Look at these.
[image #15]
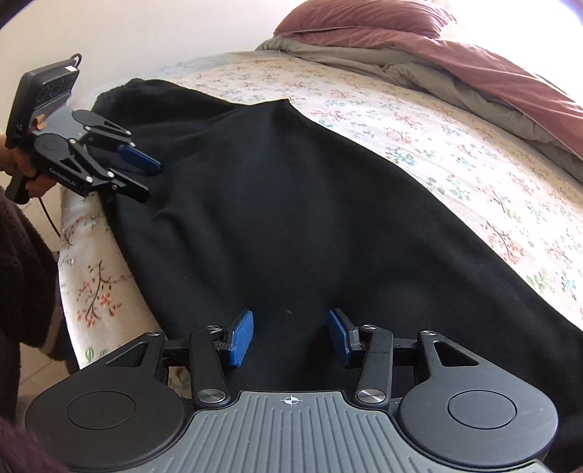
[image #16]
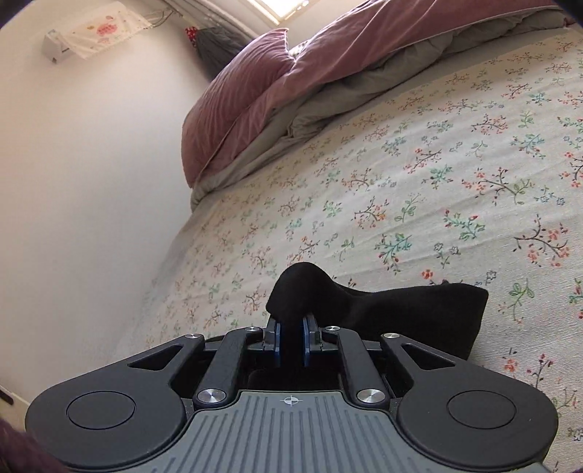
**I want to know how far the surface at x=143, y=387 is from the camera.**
5.5 cm

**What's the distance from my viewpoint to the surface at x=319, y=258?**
36.4 cm

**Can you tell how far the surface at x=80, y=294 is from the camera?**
119.7 cm

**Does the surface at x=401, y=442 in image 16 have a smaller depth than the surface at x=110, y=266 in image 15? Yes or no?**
yes

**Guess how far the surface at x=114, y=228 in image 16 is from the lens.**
140.5 cm

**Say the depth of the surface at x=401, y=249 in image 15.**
18.6 cm

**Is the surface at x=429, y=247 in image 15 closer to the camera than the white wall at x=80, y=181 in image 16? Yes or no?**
yes

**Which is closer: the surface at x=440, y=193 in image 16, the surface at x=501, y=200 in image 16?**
the surface at x=501, y=200 in image 16

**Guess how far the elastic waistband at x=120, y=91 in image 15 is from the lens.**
37.5 cm

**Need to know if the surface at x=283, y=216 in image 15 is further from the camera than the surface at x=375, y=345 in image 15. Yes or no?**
yes

